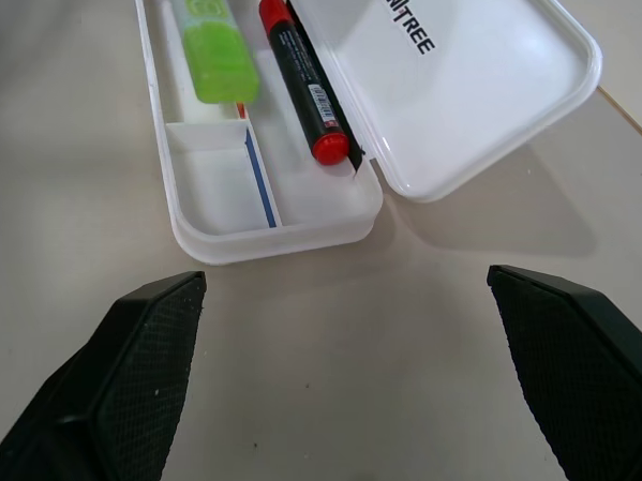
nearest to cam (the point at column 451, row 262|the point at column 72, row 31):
The point at column 451, row 262
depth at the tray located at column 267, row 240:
0.161 m
